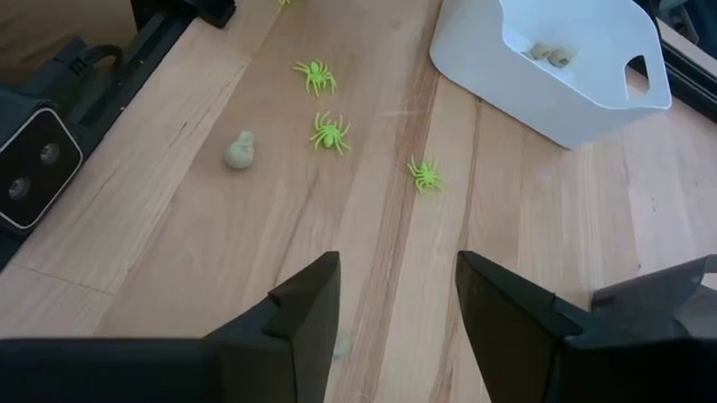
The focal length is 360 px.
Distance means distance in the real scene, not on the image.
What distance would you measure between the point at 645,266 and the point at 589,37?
23.6 centimetres

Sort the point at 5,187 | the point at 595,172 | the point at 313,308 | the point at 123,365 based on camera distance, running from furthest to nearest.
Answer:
the point at 595,172
the point at 5,187
the point at 313,308
the point at 123,365

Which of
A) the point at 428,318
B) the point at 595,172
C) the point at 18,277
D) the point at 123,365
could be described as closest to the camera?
the point at 123,365

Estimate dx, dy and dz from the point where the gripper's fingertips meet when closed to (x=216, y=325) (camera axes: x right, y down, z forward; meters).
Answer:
(-0.084, 0.043, 0.072)

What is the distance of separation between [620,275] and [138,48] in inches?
16.05

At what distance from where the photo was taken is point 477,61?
11.73 inches

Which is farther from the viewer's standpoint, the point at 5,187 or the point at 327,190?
the point at 327,190

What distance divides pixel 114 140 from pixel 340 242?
0.447 ft

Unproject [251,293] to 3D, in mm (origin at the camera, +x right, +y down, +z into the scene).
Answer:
(-59, 49, 194)

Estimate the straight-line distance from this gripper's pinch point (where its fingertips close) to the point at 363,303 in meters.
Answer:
0.12

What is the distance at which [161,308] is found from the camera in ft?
0.57

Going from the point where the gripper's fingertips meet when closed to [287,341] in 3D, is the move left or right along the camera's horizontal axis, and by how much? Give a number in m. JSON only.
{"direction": "left", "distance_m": 0.023}

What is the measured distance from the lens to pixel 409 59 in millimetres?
313

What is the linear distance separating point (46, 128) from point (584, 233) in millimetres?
371

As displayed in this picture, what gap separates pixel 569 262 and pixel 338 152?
210 mm

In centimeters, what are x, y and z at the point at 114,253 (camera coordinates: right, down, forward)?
(-12.1, 2.5, 17.6)

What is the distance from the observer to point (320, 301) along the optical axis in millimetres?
78

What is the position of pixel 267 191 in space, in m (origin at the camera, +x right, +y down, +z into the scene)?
(-0.057, -0.006, 0.218)

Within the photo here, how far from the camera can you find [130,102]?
0.21 meters

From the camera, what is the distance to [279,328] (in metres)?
0.06

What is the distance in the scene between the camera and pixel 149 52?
22.3 cm

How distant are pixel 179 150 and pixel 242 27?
0.11m

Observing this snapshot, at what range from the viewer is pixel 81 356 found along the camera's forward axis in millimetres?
37

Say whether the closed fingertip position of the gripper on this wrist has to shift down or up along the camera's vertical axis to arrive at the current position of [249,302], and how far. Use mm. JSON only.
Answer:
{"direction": "down", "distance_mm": 34}

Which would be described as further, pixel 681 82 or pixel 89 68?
pixel 681 82

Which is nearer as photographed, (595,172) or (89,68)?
(89,68)

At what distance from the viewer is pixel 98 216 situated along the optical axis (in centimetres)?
17.9
